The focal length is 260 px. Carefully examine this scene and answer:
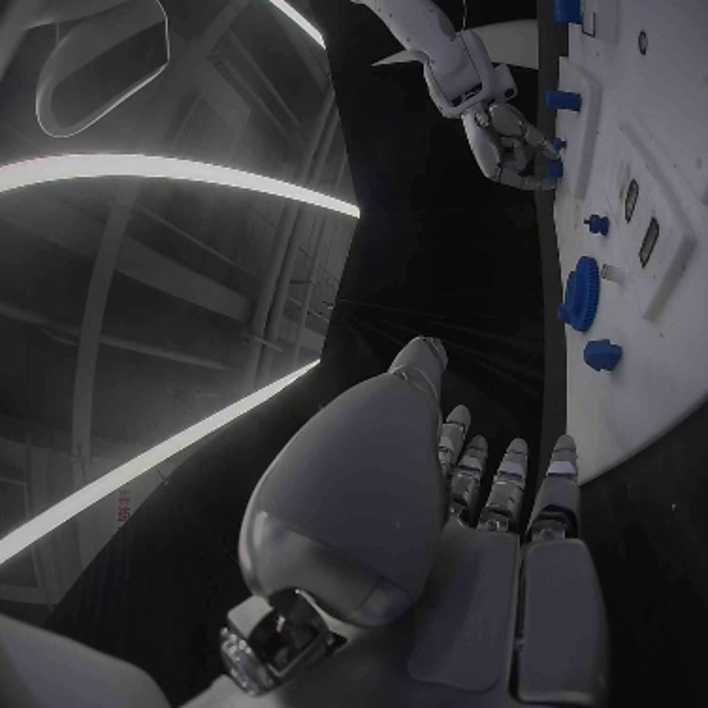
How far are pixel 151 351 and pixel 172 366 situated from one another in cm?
29.1

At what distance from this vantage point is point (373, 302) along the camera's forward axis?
1.32 metres

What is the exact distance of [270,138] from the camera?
208.9cm

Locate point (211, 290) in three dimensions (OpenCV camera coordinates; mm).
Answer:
(-1116, -390, 1852)

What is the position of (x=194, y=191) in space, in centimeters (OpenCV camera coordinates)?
(-130.9, -103.8, 173.6)

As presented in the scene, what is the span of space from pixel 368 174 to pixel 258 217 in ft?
4.43

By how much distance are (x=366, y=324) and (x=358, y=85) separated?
3.096 feet

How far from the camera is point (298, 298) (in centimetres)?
231.7

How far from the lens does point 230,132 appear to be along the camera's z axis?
1835 millimetres

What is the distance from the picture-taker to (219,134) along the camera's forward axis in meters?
1.78

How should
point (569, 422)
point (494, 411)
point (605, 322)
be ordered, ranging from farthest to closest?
point (494, 411)
point (569, 422)
point (605, 322)

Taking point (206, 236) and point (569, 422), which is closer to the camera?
point (569, 422)

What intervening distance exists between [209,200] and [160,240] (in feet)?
1.55

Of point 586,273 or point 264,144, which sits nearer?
point 586,273

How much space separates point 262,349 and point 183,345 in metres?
0.68

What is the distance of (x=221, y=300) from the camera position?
1914 millimetres

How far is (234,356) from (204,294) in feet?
1.94

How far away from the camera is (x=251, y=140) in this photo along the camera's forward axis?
198.1 centimetres

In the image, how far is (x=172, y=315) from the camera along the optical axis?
1.80 metres

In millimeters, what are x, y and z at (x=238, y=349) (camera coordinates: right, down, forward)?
(-1070, -35, 2276)

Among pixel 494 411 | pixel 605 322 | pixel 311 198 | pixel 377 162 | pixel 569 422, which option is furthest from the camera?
pixel 311 198

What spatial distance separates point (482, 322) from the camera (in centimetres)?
104.1
